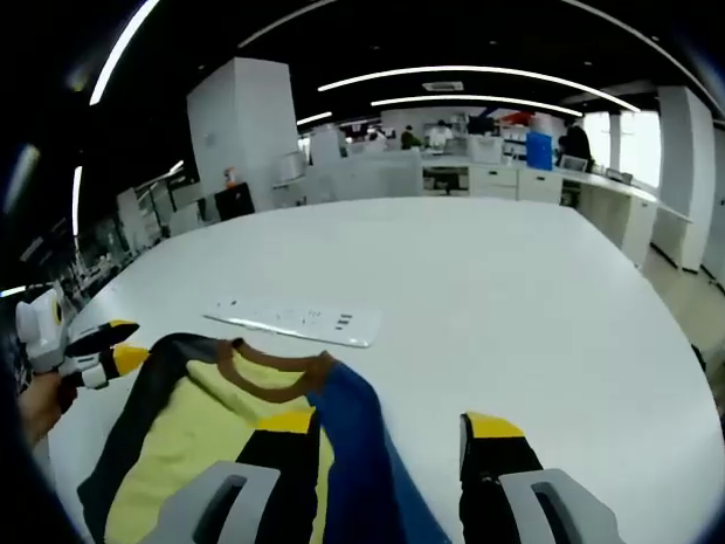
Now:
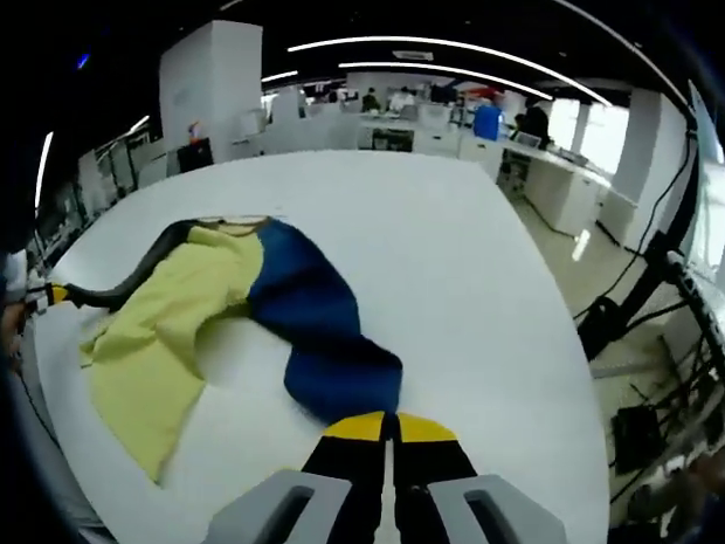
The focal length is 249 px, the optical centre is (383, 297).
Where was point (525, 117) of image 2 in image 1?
[567, 139]
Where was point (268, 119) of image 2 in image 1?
[308, 161]
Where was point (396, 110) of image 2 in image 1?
[437, 146]
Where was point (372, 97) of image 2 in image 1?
[410, 135]
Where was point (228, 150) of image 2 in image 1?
[269, 195]
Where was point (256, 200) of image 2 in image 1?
[298, 293]
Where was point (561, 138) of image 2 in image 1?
[599, 156]
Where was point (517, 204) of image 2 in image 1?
hidden
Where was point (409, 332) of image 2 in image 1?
out of view
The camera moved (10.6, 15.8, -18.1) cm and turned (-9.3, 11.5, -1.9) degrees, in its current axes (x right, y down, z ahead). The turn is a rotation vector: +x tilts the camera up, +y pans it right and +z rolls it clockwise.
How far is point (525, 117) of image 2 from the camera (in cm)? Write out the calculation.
Same point in image 1: (567, 139)
Lens distortion: too large to triangulate
Depth by eye ≈ 266.7 cm
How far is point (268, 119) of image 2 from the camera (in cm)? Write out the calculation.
Same point in image 1: (308, 161)
Lens distortion: too large to triangulate
Depth by eye ≈ 200.2 cm
